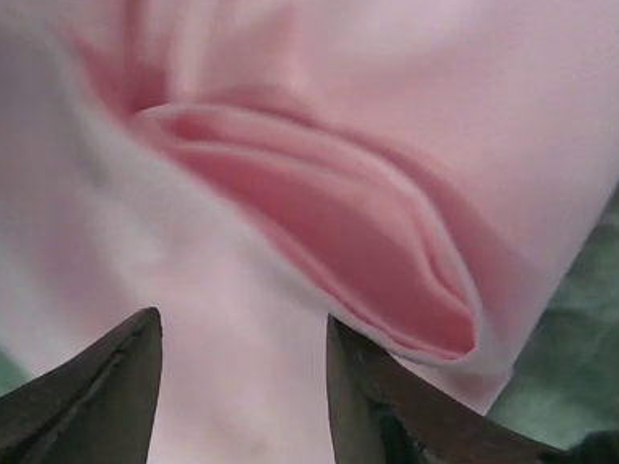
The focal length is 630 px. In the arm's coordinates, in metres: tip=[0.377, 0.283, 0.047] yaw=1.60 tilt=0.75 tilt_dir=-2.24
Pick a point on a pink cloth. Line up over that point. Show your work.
Pink cloth: at (256, 100)
Where the gripper would land: (282, 295)
Error right in the image ≈ -0.011 m
Error up in the image ≈ 0.047 m
Image right, in the arm's axes = (cos(yaw), sin(yaw)) = (cos(1.60), sin(1.60)) = (-0.029, 1.000)
Image up, in the arm's axes = (-sin(yaw), cos(yaw)) = (-1.000, -0.029)
Move = error right · image right + error up · image up = -0.011 · (-0.029, 1.000) + 0.047 · (-1.000, -0.029) = (-0.047, -0.012) m
Goal = tip + move = (0.377, 0.283) + (-0.047, -0.012) = (0.330, 0.271) m
Length of the move = √((-0.047)² + (-0.012)²) = 0.049 m
Lined up before the move (within 0.02 m)? 0.049 ≥ 0.02, so no
